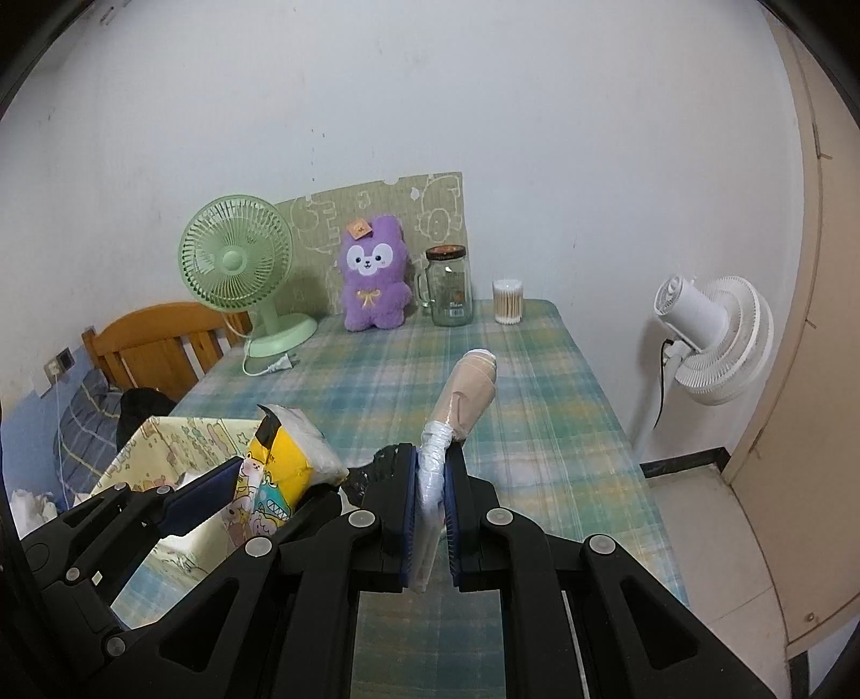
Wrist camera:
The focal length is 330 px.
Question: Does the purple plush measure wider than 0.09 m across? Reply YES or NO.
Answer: YES.

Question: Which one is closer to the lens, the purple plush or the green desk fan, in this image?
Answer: The green desk fan.

